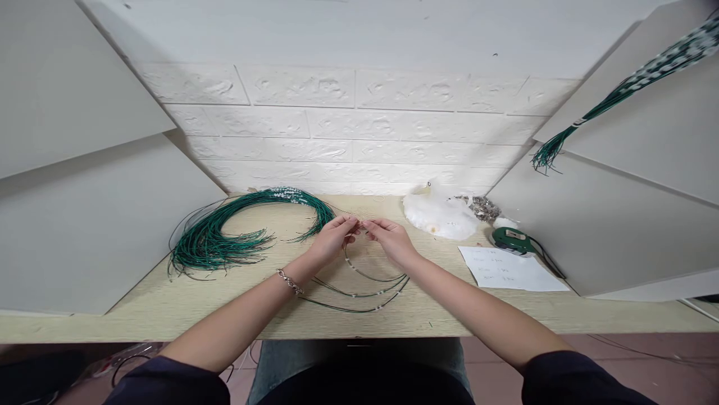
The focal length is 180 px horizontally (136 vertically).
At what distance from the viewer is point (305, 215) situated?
0.456 meters

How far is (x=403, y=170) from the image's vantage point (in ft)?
1.544

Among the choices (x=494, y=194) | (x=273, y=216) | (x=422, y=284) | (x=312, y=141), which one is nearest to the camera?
(x=422, y=284)

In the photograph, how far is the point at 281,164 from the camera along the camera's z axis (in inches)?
17.83

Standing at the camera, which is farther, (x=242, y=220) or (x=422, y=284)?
(x=242, y=220)

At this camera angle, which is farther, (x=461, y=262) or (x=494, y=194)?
(x=494, y=194)

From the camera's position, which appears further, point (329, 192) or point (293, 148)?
point (329, 192)

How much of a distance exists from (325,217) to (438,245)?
265mm

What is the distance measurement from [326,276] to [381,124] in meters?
0.406

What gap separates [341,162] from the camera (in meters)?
0.447

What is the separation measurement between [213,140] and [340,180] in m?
0.308

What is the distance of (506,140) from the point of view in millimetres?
404

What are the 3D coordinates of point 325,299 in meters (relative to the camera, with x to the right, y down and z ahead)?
(-0.051, 0.202, 0.285)

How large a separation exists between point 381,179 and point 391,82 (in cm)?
26.6

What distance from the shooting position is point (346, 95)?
1.074 ft

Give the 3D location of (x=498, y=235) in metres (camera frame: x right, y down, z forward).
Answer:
(0.307, 0.093, 0.388)

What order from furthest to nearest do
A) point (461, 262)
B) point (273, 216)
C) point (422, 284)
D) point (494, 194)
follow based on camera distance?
point (494, 194) > point (273, 216) > point (461, 262) > point (422, 284)

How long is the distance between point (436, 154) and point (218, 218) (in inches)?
21.64

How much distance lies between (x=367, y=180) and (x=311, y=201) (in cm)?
16.9

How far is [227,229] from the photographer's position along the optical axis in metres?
0.399

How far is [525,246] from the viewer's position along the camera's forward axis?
36.1 cm

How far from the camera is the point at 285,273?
0.822 feet

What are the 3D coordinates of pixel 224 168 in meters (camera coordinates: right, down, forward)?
(-0.343, -0.120, 0.463)
